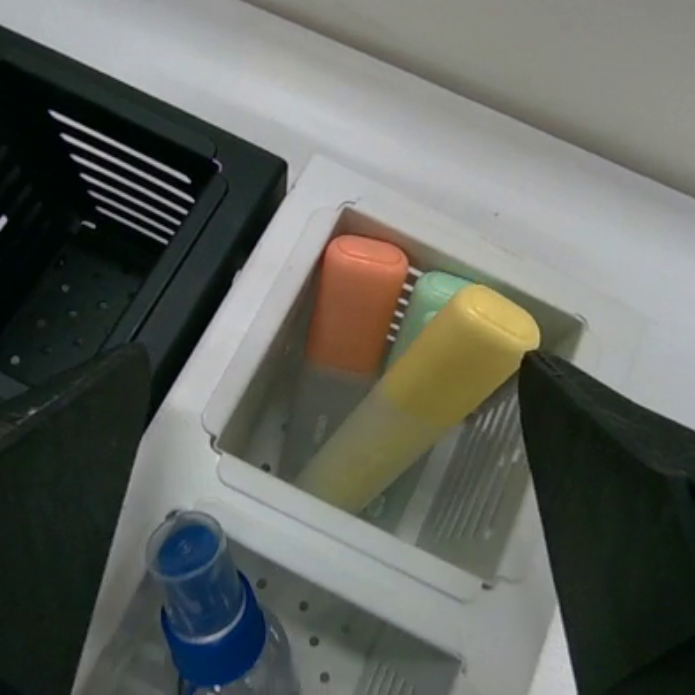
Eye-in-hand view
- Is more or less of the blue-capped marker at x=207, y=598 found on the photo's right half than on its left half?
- Less
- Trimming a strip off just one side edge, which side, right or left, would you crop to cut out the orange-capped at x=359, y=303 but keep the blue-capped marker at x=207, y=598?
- Right
